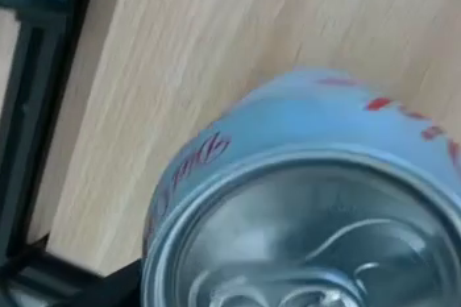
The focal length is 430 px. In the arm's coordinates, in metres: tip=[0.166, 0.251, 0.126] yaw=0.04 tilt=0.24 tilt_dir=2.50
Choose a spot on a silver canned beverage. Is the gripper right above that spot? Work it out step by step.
Silver canned beverage: pixel (323, 281)
Where the gripper would land: (306, 270)
Offset right in the image ≈ 0.007 m
Offset up in the image ≈ 0.013 m (measured parallel to the ground, though from here the point appears below the landing spot)
Image right, in the arm's axes = (cos(yaw), sin(yaw)) = (cos(0.04), sin(0.04)) = (0.999, 0.040)
Image up, in the arm's axes = (-sin(yaw), cos(yaw)) = (-0.040, 0.999)
Move = offset right * image right + offset up * image up = 0.007 * (0.999, 0.040) + 0.013 * (-0.040, 0.999) = (0.006, 0.013) m
Goal = tip + move = (0.166, 0.251) + (0.006, 0.013) = (0.172, 0.264) m
Length of the move = sqrt(0.006^2 + 0.013^2) = 0.014 m
Lined up (within 0.02 m)? 0.014 < 0.02, so yes
